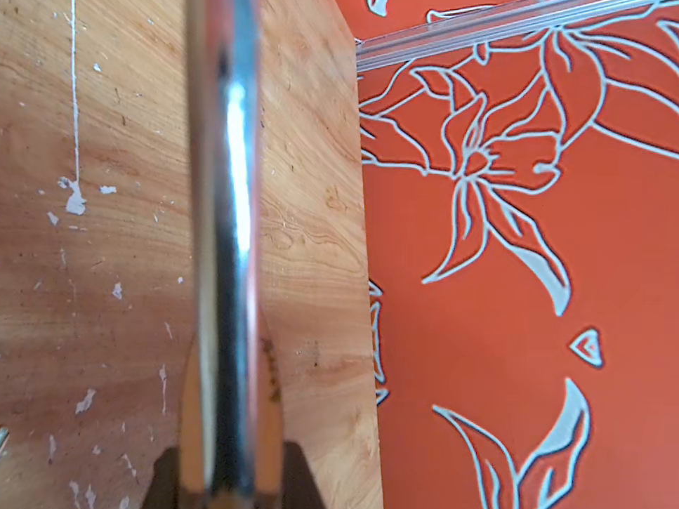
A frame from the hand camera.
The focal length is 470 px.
Give the depth of the surface at (x=45, y=173) relative to the camera. Roughly is fine.
Around 6 inches.
What's the distance to the surface at (x=434, y=335) from the camera position? Roughly is fine.
Around 30 inches.
Assess if the surface at (x=62, y=494) is at a larger distance from the camera than the surface at (x=8, y=262). Yes or no?
Yes.
